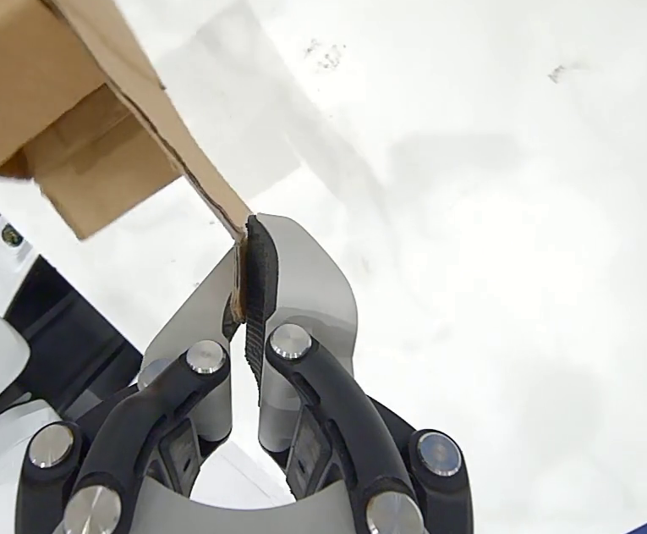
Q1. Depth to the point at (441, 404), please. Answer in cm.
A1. 32.8

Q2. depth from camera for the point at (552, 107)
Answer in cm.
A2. 25.1

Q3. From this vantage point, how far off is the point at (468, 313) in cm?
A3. 30.1

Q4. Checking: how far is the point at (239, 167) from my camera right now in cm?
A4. 28.8

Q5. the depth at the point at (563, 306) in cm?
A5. 29.1

